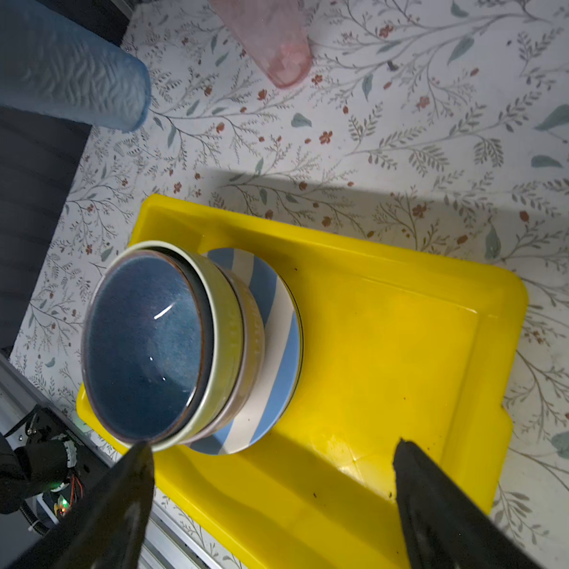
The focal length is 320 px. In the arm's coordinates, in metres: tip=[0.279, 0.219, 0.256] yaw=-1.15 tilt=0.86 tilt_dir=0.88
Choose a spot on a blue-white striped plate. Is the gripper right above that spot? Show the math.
Blue-white striped plate: pixel (259, 416)
Where the gripper would land: (388, 403)
Error right in the image ≈ -0.114 m
Error up in the image ≈ -0.012 m
Image right, in the arm's axes = (cos(yaw), sin(yaw)) = (cos(-1.15), sin(-1.15)) = (0.408, -0.913)
Image up, in the arm's axes = (-sin(yaw), cos(yaw)) = (0.913, 0.408)
Move = error right × image right + error up × image up = -0.114 × (0.408, -0.913) + (-0.012) × (0.913, 0.408) = (-0.057, 0.099) m
Goal = tip + move = (0.279, 0.219) + (-0.057, 0.099) = (0.222, 0.318) m
Length of the move = √((-0.057)² + 0.099²) = 0.114 m
Lined up (within 0.02 m)? 0.114 ≥ 0.02, so no
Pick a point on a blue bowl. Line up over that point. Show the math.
Blue bowl: pixel (148, 326)
Where the gripper would land: (388, 403)
Error right in the image ≈ -0.207 m
Error up in the image ≈ 0.067 m
Image right, in the arm's axes = (cos(yaw), sin(yaw)) = (cos(-1.15), sin(-1.15)) = (0.408, -0.913)
Image up, in the arm's axes = (-sin(yaw), cos(yaw)) = (0.913, 0.408)
Move = error right × image right + error up × image up = -0.207 × (0.408, -0.913) + 0.067 × (0.913, 0.408) = (-0.023, 0.216) m
Goal = tip + move = (0.279, 0.219) + (-0.023, 0.216) = (0.256, 0.435) m
Length of the move = √((-0.023)² + 0.216²) = 0.217 m
Lined up before moving (within 0.02 m)? 0.217 ≥ 0.02, so no
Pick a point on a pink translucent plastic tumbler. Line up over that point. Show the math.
Pink translucent plastic tumbler: pixel (262, 22)
Where the gripper would land: (388, 403)
Error right in the image ≈ -0.076 m
Error up in the image ≈ 0.353 m
Image right, in the arm's axes = (cos(yaw), sin(yaw)) = (cos(-1.15), sin(-1.15)) = (0.408, -0.913)
Image up, in the arm's axes = (-sin(yaw), cos(yaw)) = (0.913, 0.408)
Move = error right × image right + error up × image up = -0.076 × (0.408, -0.913) + 0.353 × (0.913, 0.408) = (0.291, 0.213) m
Goal = tip + move = (0.279, 0.219) + (0.291, 0.213) = (0.570, 0.432) m
Length of the move = √(0.291² + 0.213²) = 0.361 m
Lined up before moving (within 0.02 m)? 0.361 ≥ 0.02, so no
